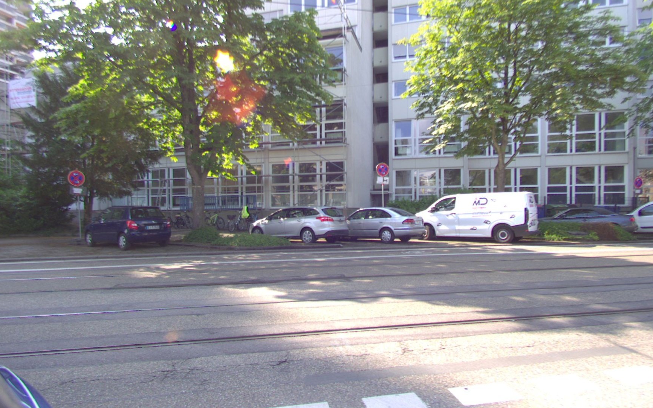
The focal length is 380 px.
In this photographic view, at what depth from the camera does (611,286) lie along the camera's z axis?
5942 millimetres

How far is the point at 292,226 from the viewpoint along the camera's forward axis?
14344mm

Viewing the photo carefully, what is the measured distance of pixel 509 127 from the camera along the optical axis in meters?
16.3

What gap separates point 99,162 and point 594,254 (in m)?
18.4

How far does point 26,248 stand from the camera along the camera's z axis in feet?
52.6

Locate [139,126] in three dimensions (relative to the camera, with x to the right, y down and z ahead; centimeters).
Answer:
(-787, -317, 1591)

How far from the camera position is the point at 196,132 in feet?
47.9

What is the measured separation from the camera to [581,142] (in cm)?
2669

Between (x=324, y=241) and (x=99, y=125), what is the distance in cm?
866

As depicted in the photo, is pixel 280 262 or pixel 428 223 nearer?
pixel 280 262

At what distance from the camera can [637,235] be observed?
1427cm

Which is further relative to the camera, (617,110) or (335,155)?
(617,110)

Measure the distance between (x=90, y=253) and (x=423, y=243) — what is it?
40.3ft

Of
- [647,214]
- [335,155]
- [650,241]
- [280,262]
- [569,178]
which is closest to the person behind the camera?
[280,262]

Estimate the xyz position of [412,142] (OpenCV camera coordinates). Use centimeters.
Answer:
(649, -448, 2850)

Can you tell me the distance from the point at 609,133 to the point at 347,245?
2376 centimetres

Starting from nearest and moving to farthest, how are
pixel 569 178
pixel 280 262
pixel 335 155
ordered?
pixel 280 262 → pixel 335 155 → pixel 569 178

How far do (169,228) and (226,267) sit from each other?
14.3 ft

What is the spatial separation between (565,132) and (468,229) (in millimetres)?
22292

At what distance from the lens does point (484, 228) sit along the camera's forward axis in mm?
14520

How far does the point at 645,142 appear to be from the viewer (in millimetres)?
28823

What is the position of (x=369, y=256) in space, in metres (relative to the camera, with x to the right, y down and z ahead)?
(1.21, 1.43, 10.58)
